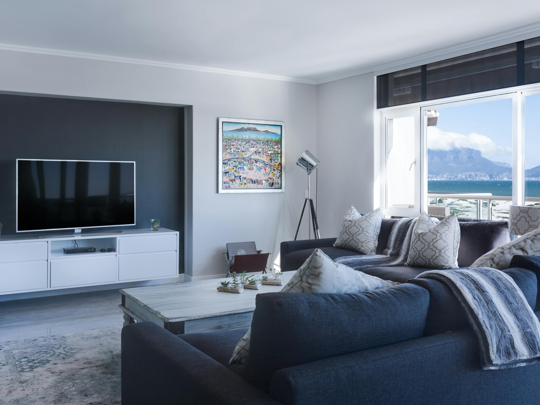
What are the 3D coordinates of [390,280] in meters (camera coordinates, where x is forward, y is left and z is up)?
(3.76, -1.00, -0.64)

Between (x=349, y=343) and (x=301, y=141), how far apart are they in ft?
17.3

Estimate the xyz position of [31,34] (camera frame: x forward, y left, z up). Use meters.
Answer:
(4.32, 2.23, 1.57)

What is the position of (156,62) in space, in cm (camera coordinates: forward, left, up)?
(539, 133, 164)

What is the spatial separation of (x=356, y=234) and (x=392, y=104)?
1760 millimetres

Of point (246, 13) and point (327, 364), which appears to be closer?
point (327, 364)

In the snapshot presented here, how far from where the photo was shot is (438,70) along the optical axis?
16.4 feet

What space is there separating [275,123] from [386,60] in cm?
167

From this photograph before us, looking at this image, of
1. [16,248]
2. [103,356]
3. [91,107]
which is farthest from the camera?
[91,107]

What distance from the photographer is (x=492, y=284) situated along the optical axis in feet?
5.41

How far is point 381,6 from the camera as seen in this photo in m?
3.61

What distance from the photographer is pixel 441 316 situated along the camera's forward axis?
157 cm

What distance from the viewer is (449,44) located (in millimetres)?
4664

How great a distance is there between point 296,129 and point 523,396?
510cm

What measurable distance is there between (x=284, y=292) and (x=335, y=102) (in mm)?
5045

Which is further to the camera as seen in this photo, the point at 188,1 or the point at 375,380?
the point at 188,1

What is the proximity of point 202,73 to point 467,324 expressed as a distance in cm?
484

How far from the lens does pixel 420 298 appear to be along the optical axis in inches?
59.9

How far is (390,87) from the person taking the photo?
18.2 feet

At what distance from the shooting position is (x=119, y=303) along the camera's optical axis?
4.77 metres

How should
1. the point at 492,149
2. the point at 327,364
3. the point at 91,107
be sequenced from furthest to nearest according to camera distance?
the point at 492,149 → the point at 91,107 → the point at 327,364

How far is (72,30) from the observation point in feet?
13.9

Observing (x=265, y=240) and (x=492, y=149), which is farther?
(x=492, y=149)
